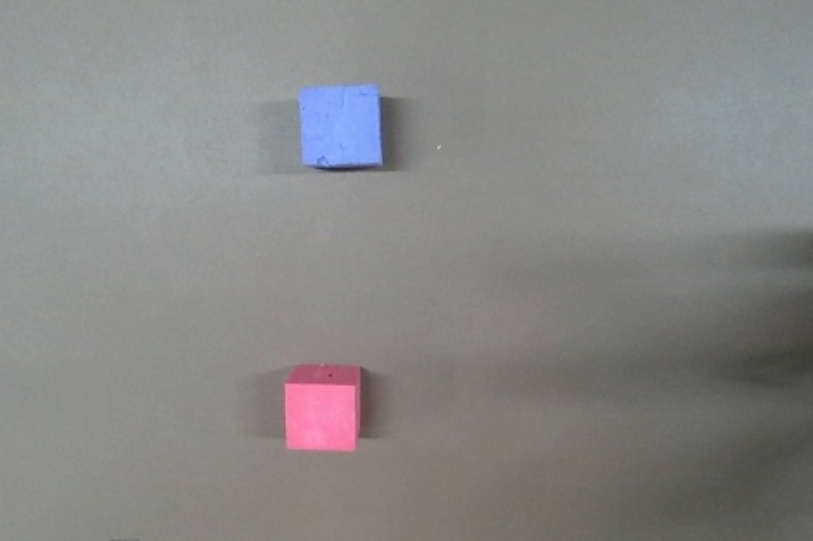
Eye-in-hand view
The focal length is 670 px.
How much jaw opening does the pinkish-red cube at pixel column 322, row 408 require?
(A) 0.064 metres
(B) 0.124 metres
A
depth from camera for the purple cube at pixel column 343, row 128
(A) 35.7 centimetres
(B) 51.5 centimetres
B
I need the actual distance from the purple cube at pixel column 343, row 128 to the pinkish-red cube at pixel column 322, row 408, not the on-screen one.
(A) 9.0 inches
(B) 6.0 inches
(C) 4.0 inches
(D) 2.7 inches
A
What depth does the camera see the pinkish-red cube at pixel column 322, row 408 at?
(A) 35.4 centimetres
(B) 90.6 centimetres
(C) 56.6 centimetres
C
